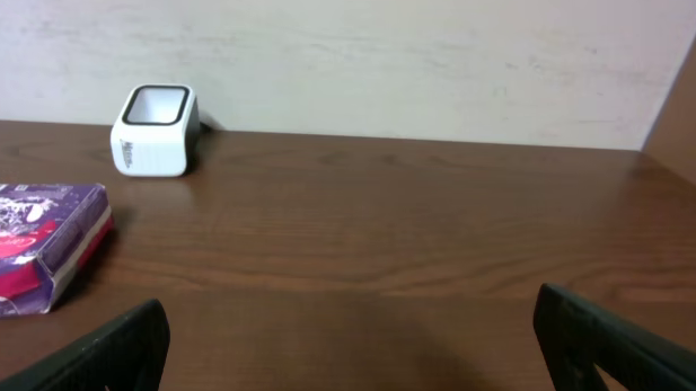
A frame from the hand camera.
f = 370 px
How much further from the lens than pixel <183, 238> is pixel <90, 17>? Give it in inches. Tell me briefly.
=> 5.5 inches farther.
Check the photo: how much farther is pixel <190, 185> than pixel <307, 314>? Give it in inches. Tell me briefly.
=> Just about 6.0 inches.
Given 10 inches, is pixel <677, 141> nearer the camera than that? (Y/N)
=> N
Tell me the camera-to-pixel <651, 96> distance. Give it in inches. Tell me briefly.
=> The depth is 23.5 inches.
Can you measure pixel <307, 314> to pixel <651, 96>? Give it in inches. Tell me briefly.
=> approx 25.9 inches
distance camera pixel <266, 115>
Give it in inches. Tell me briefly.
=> Close to 23.3 inches.
